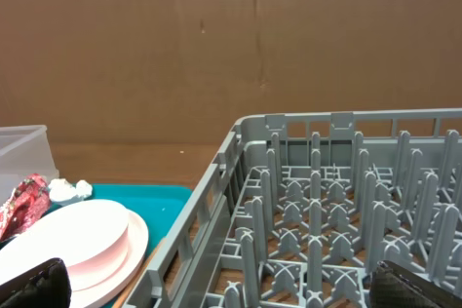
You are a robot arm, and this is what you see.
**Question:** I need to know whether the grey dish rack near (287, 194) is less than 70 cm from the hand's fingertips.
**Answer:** Yes.

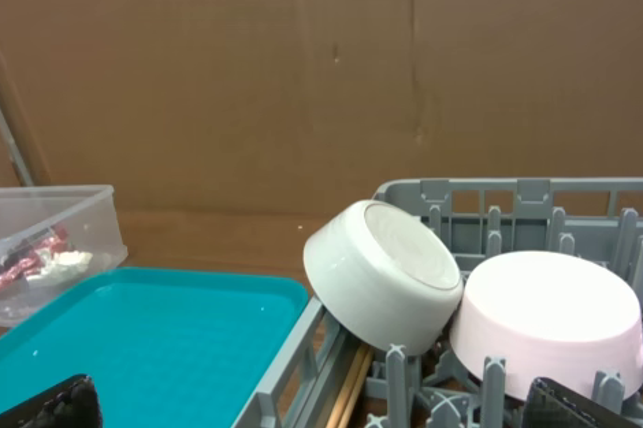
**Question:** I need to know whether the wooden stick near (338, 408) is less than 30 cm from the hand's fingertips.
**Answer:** Yes.

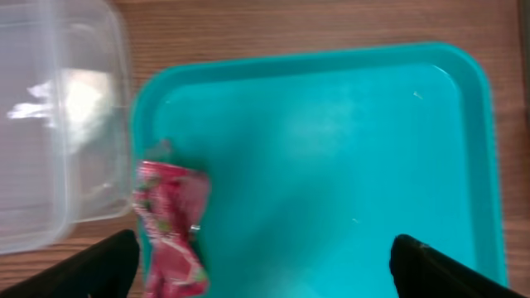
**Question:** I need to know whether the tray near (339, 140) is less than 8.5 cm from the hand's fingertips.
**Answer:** No.

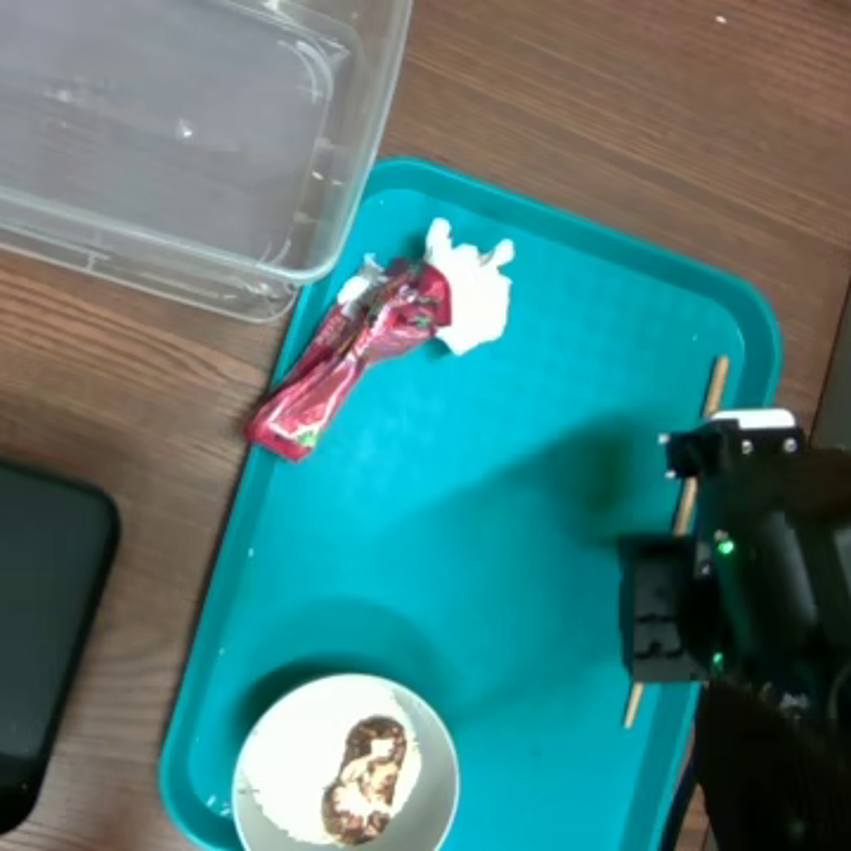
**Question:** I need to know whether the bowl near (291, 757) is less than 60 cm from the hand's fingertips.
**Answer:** Yes.

